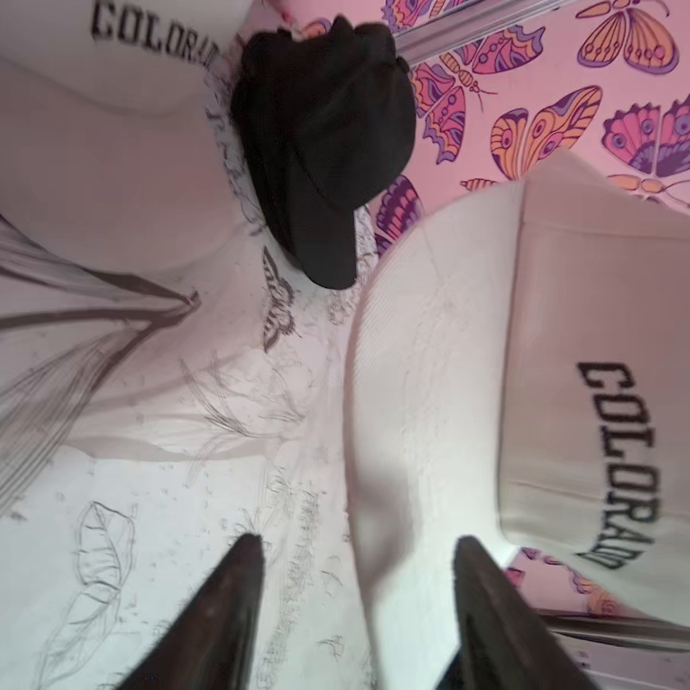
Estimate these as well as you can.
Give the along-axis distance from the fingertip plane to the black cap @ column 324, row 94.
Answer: around 28.1 cm
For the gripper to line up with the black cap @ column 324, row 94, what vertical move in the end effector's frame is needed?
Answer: 11.0 cm up
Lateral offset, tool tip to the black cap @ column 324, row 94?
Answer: 2.8 cm to the left
